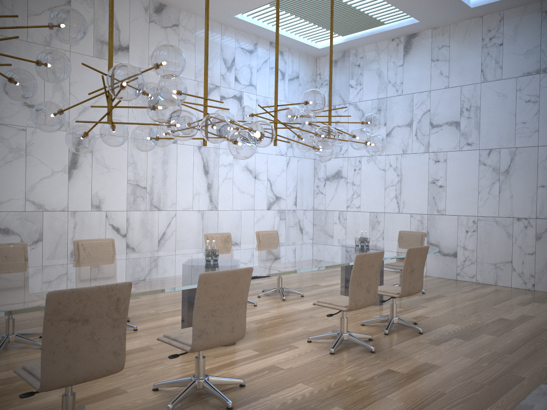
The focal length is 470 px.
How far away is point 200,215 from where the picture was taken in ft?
30.4

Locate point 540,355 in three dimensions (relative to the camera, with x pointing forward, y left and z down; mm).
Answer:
(4715, -2661, 1497)

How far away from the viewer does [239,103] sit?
9.91 meters

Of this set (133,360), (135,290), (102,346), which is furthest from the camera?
(133,360)

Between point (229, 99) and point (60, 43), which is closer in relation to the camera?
point (60, 43)

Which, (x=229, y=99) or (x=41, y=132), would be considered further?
(x=229, y=99)

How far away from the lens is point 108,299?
2756 mm

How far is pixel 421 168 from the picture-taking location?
31.8 ft

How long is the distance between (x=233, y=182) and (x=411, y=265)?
17.1 feet

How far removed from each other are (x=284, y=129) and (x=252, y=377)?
7630 mm

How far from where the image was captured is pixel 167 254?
548 cm

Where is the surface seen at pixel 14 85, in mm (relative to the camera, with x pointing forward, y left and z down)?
(3971, 2174, -1005)

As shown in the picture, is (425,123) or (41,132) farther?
(425,123)

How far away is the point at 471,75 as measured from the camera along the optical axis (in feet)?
29.5

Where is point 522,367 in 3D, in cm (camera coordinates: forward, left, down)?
(437, -229, 149)

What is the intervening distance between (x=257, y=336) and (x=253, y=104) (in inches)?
244

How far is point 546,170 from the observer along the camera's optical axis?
8085 millimetres

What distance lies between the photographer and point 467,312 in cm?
648

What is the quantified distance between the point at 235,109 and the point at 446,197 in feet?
15.1

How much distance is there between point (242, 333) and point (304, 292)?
4.18 metres

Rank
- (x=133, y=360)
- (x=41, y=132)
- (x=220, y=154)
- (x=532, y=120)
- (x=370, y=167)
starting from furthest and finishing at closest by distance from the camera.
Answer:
(x=370, y=167) > (x=220, y=154) > (x=532, y=120) > (x=41, y=132) > (x=133, y=360)

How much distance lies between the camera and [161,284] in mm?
3637

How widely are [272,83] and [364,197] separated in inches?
129
